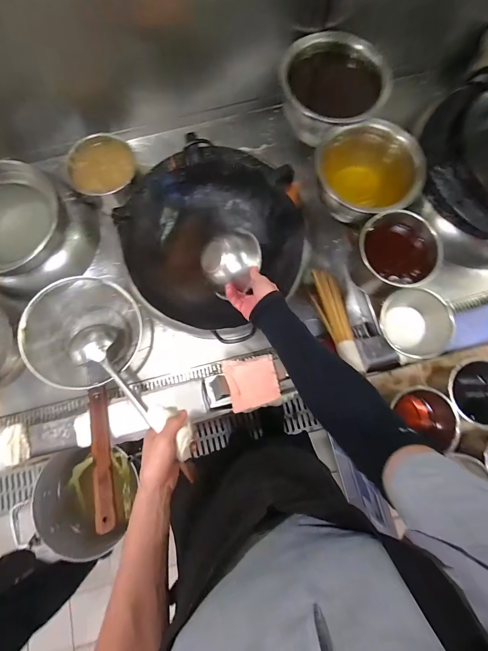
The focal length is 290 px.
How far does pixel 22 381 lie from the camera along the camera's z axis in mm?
815

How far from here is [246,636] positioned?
0.732 ft

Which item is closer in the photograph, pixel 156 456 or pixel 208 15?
pixel 156 456

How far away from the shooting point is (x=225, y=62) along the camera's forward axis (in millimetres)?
1134

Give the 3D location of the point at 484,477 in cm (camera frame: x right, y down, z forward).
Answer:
(51.8, 32.6, 62.7)

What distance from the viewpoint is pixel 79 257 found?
851 millimetres

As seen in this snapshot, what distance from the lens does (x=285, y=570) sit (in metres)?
0.27

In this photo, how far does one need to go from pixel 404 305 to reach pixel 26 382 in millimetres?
1037

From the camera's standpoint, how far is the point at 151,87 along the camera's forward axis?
1203 mm

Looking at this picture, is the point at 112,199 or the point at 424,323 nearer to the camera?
the point at 424,323

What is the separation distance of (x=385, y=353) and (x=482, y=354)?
251 mm

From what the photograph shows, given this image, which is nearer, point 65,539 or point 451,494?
point 451,494

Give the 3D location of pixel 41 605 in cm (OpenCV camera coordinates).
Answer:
(-60.8, 83.7, 87.2)

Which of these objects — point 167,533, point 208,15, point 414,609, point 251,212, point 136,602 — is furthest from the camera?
point 208,15

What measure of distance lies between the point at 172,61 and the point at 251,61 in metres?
0.32

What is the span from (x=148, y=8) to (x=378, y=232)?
3.797 ft

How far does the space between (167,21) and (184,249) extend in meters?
0.96

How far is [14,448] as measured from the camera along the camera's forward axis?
0.69 meters

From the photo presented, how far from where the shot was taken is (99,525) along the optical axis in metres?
0.57

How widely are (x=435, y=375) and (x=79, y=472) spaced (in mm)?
1116

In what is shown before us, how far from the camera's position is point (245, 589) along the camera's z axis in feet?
0.86

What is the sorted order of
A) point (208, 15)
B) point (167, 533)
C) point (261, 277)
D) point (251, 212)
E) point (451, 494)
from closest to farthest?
point (451, 494) → point (167, 533) → point (261, 277) → point (251, 212) → point (208, 15)

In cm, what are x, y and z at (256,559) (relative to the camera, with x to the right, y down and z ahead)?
(1.3, 24.2, 30.1)
